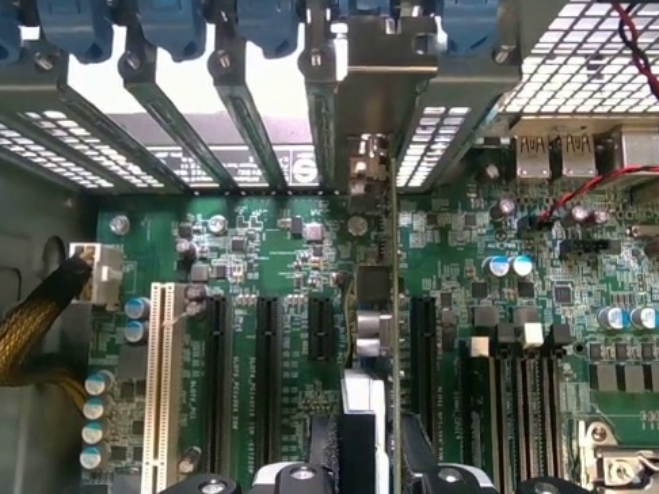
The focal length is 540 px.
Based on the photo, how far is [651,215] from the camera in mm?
221

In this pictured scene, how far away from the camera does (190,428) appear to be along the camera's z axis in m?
0.213

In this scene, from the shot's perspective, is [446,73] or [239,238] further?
[239,238]

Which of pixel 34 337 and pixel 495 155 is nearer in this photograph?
pixel 34 337

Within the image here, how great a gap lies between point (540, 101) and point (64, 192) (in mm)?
183

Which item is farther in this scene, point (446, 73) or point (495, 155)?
point (495, 155)

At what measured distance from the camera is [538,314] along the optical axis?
0.218 meters

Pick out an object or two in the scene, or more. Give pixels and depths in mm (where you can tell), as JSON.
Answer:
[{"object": "motherboard", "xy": [540, 306], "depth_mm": 218}, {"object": "silver bracket", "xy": [384, 75], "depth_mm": 115}, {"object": "gpu", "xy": [380, 306]}]

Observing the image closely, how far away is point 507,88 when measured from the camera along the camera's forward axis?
0.393 ft

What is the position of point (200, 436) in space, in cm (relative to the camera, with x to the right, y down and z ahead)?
(-5.1, 7.5, 21.3)

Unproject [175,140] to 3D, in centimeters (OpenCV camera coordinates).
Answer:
(-4.6, -3.2, 15.7)

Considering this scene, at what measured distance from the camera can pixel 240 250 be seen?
0.223 meters

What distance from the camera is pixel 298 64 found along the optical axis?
11.7 cm

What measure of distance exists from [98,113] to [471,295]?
0.154 m

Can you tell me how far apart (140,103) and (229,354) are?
0.118 metres

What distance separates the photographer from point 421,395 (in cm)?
21.1

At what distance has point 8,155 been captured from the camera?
0.163 metres
